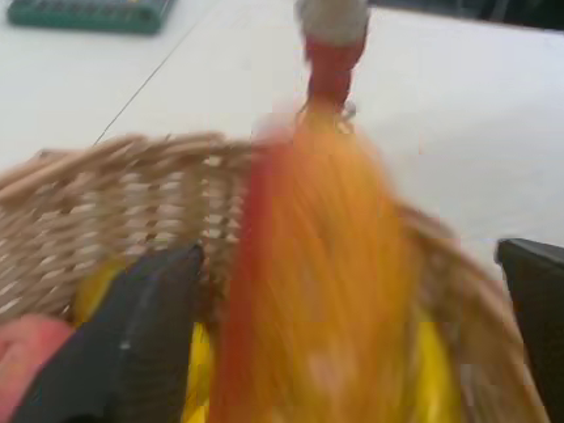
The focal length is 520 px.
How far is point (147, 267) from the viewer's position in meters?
0.08

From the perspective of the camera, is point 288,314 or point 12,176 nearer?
point 288,314

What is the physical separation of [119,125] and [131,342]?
1.170ft

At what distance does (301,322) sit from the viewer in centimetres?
9.9

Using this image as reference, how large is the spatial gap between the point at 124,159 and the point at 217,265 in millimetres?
64

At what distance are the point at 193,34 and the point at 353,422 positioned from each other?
0.50 metres

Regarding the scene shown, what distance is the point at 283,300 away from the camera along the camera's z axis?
102mm

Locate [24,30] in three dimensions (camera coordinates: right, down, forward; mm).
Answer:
(-250, -175, 504)

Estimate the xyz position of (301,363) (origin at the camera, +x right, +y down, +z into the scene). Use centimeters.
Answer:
(0.4, 2.9, 9.7)

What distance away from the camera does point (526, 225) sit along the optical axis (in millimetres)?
341

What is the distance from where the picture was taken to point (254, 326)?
103 millimetres

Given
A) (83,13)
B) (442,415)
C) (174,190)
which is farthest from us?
(83,13)

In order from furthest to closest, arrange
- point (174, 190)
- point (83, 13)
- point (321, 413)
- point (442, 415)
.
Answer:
point (83, 13) > point (174, 190) > point (442, 415) > point (321, 413)

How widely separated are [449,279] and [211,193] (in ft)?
0.32

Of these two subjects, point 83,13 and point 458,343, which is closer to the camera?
point 458,343

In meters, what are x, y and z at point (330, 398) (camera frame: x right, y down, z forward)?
(0.009, 0.034, 0.094)

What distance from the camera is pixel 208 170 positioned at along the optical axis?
205mm

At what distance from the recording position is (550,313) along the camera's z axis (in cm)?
8.2

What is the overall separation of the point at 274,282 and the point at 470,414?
0.323 feet

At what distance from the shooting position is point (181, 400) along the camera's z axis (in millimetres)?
83

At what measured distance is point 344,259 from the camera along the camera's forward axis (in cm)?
10.3

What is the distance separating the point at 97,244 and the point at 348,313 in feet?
0.45

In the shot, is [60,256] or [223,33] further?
[223,33]
